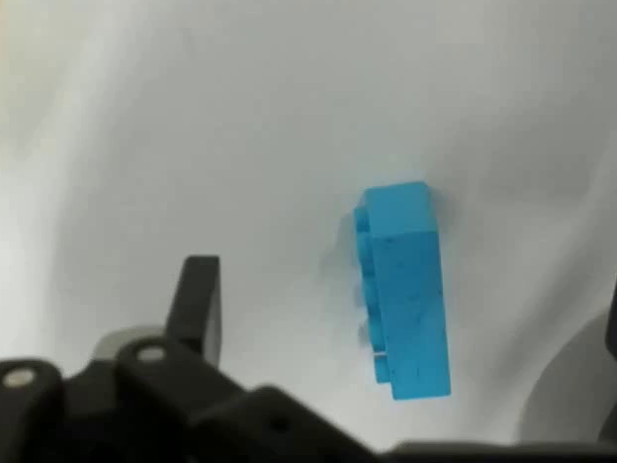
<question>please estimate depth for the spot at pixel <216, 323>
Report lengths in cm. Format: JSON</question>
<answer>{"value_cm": 14.1}</answer>
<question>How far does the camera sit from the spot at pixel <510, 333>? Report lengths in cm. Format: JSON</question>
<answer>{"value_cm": 25.8}</answer>
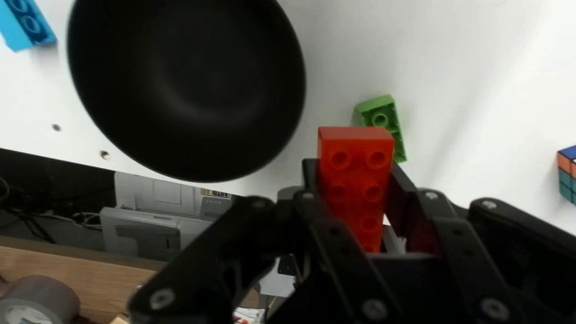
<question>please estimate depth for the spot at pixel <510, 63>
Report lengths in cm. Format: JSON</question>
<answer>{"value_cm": 30.8}</answer>
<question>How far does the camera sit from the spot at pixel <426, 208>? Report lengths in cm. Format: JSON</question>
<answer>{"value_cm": 12.0}</answer>
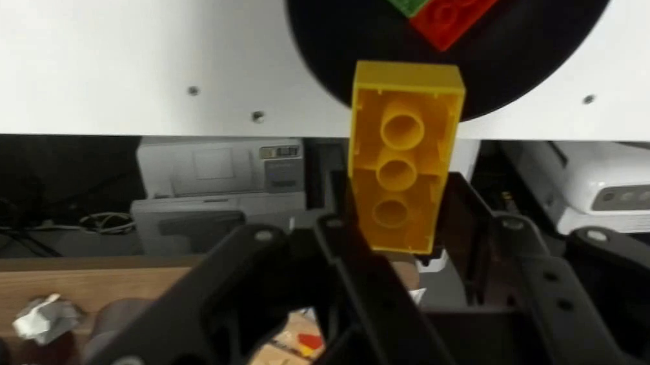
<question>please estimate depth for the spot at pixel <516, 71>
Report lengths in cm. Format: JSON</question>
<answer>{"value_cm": 29.6}</answer>
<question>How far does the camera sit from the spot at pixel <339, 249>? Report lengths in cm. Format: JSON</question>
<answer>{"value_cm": 11.1}</answer>
